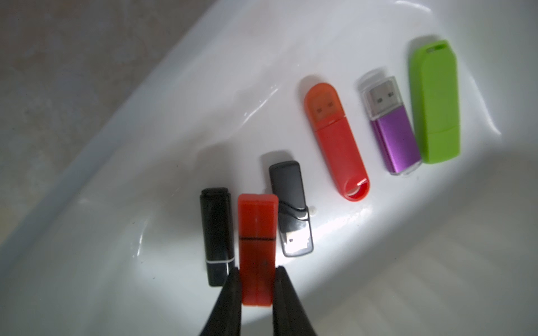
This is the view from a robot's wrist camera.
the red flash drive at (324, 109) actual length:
6.6 centimetres.
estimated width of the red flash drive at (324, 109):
1.8 centimetres.
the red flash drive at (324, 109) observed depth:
9.9 centimetres.
